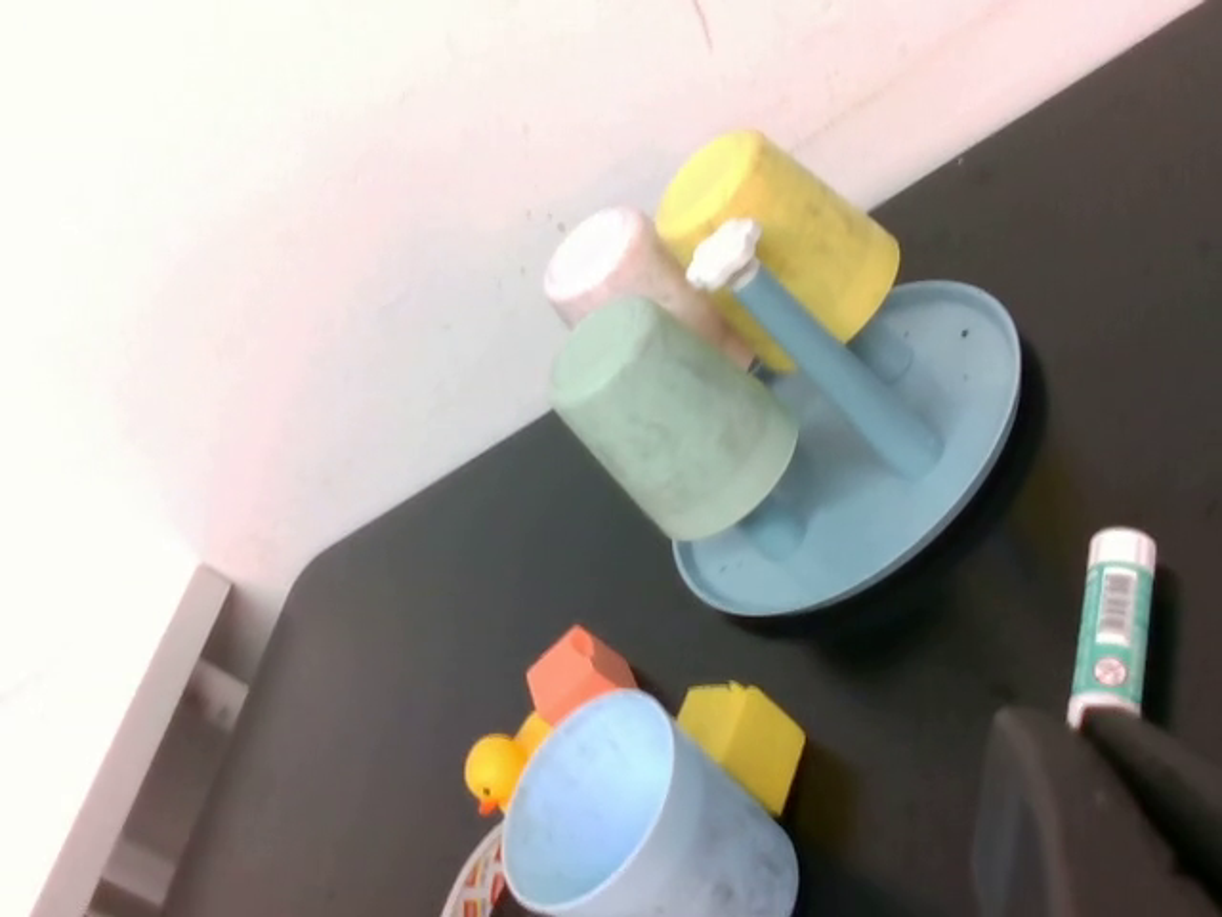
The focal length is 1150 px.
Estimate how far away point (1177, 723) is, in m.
0.320
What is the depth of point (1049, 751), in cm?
10.1
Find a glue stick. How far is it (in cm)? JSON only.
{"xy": [1110, 669], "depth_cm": 32.0}
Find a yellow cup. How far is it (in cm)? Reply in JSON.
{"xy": [825, 249], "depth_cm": 41.3}
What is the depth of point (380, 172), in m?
0.624
